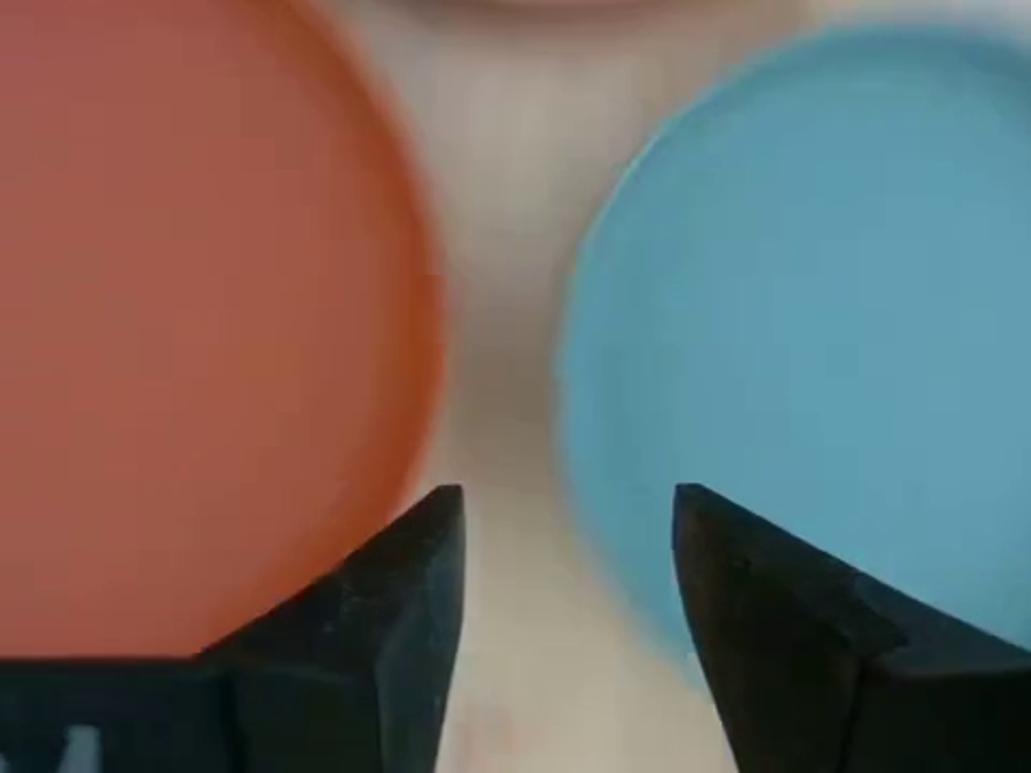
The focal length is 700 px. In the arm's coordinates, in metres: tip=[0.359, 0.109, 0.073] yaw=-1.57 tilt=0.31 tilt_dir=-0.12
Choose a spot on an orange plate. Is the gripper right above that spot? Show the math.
Orange plate: at (84, 301)
Going straight down, the gripper lands at: (538, 441)
Gap right in the image ≈ -0.120 m
Gap up in the image ≈ 0.037 m
Image right, in the arm's axes = (cos(yaw), sin(yaw)) = (cos(-1.57), sin(-1.57)) = (0.001, -1.000)
Image up, in the arm's axes = (-sin(yaw), cos(yaw)) = (1.000, 0.001)
Move = gap right * image right + gap up * image up = -0.120 * (0.001, -1.000) + 0.037 * (1.000, 0.001) = (0.037, 0.120) m
Goal = tip + move = (0.359, 0.109) + (0.037, 0.120) = (0.396, 0.229) m
Length of the move = sqrt(0.037^2 + 0.120^2) = 0.126 m
Lined up (within 0.02 m)? 0.126 >= 0.02, so no
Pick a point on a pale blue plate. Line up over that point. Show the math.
Pale blue plate: at (883, 323)
Going straight down, the gripper lands at: (538, 441)
Gap right in the image ≈ 0.098 m
Gap up in the image ≈ 0.033 m
Image right, in the arm's axes = (cos(yaw), sin(yaw)) = (cos(-1.57), sin(-1.57)) = (0.001, -1.000)
Image up, in the arm's axes = (-sin(yaw), cos(yaw)) = (1.000, 0.001)
Move = gap right * image right + gap up * image up = 0.098 * (0.001, -1.000) + 0.033 * (1.000, 0.001) = (0.033, -0.098) m
Goal = tip + move = (0.359, 0.109) + (0.033, -0.098) = (0.392, 0.011) m
Length of the move = sqrt(0.033^2 + (-0.098)^2) = 0.103 m
Lined up already (within 0.02 m)? 0.103 >= 0.02, so no
